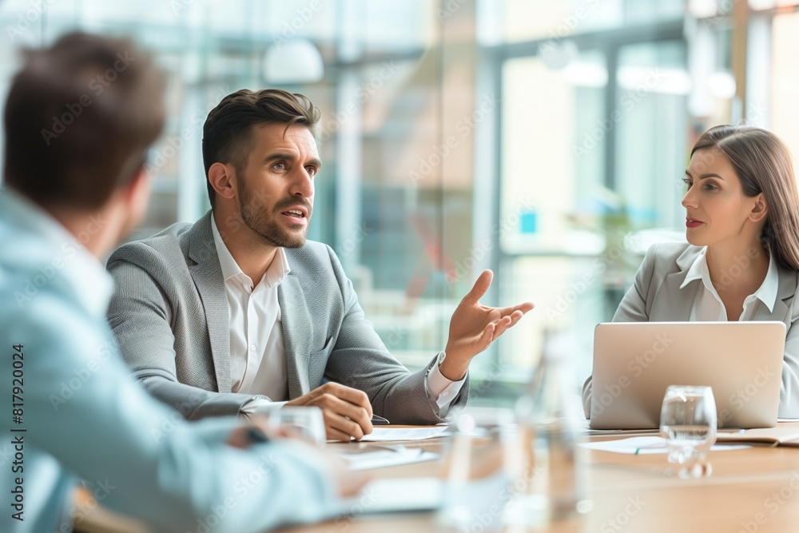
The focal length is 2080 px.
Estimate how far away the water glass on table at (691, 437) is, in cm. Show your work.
Edge pixels: (687, 386), (687, 478)
Physical size ≈ 11.4 cm
Size in pixels = 478 − 386 = 92 px
Distance = focal length × physical size ÷ size in pixels = 2080 × 11.4 ÷ 92 = 257.7 cm
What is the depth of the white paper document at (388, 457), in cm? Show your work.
Edge pixels: (341, 457), (437, 457)
Physical size ≈ 11.8 cm
Size in pixels = 437 − 341 = 96 px
Distance = focal length × physical size ÷ size in pixels = 2080 × 11.8 ÷ 96 = 255.7 cm
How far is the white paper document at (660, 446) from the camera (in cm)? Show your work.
Edge pixels: (584, 445), (750, 445)
Physical size ≈ 21.5 cm
Size in pixels = 750 − 584 = 166 px
Distance = focal length × physical size ÷ size in pixels = 2080 × 21.5 ÷ 166 = 269.4 cm
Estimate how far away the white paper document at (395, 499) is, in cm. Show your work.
Edge pixels: (340, 501), (443, 494)
Physical size ≈ 11.1 cm
Size in pixels = √((443 − 340)² + (501 − 494)²) = 103 px
Distance = focal length × physical size ÷ size in pixels = 2080 × 11.1 ÷ 103 = 224.2 cm
